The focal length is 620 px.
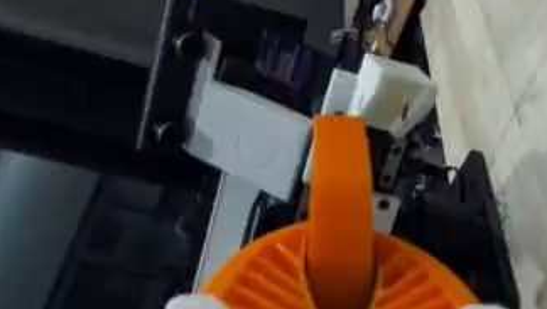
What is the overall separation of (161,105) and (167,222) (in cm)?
315.0

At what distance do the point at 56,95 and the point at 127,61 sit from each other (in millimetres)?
412

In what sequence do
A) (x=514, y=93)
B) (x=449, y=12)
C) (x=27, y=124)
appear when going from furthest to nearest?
(x=27, y=124), (x=449, y=12), (x=514, y=93)

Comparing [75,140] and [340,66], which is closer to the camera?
[340,66]

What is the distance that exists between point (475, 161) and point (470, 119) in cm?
8.3

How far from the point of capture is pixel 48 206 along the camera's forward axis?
3.38 meters

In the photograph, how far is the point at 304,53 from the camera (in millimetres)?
1301

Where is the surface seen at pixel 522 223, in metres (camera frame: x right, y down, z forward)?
(0.201, 0.056, 0.481)

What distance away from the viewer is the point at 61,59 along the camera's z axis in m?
3.40

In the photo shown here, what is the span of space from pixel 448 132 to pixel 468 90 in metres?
0.06

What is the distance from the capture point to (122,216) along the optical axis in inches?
136.46

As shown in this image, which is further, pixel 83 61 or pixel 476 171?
pixel 83 61

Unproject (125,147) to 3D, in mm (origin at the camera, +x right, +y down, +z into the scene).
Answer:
(-762, -30, 3311)

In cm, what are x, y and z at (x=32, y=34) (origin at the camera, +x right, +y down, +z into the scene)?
(-121.5, -60.4, 332.1)

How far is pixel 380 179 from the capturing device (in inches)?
15.61

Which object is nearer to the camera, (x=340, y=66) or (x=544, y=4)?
(x=544, y=4)

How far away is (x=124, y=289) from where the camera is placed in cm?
323.5

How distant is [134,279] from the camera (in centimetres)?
327.6

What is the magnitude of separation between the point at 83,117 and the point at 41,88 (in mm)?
260

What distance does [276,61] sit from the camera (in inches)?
52.64

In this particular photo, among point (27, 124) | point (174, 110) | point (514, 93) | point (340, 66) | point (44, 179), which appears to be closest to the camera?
point (174, 110)

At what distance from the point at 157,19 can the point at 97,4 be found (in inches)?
11.64

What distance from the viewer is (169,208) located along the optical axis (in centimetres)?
356.1
